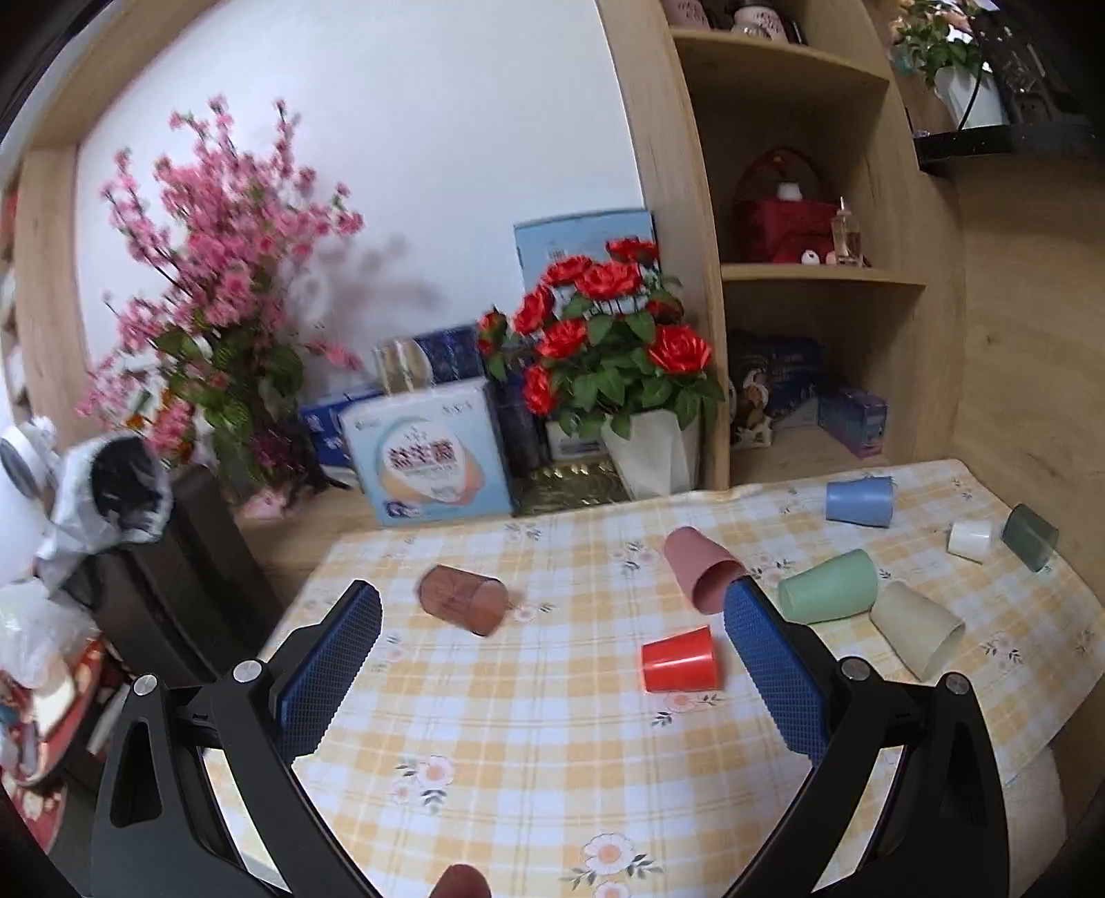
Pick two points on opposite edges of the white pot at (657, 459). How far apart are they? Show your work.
True size ≈ 13.5 cm
Edge pixels: (614, 463), (698, 445)
Apparent size = √((698 − 614)² + (463 − 445)²) = 86 px
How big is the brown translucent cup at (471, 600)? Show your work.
True size ≈ 10.8 cm
Edge pixels: (421, 579), (505, 614)
Apparent size = √((505 − 421)² + (614 − 579)²) = 91 px
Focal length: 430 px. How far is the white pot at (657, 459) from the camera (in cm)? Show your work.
Depth = focal length × true size ÷ apparent size = 430 × 13.5 ÷ 86 = 67.5 cm
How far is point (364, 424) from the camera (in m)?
0.706
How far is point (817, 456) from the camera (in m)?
0.741
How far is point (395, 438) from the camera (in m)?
0.715
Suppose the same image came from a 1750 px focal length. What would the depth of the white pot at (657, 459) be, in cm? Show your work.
Depth = focal length × true size ÷ apparent size = 1750 × 13.5 ÷ 86 = 274.7 cm
